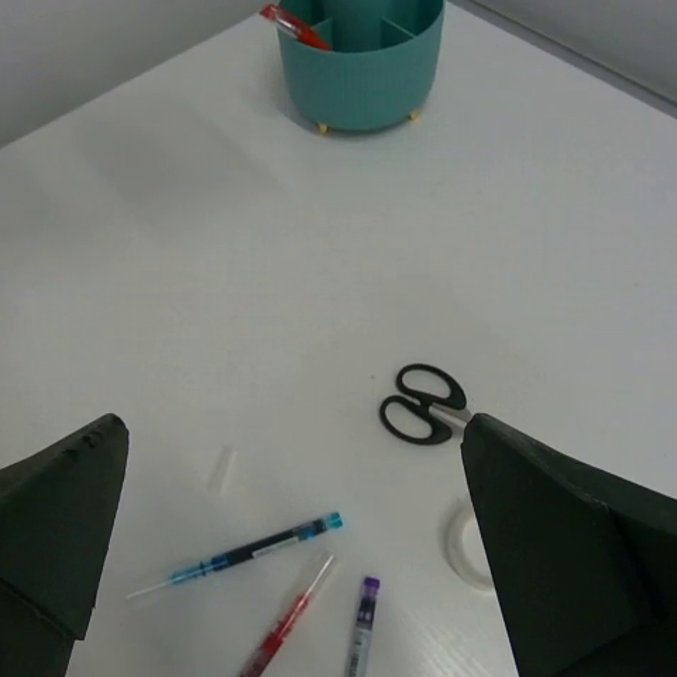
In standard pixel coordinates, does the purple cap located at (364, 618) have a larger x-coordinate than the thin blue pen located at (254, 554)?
Yes
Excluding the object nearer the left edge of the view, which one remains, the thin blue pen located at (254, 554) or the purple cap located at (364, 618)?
The purple cap
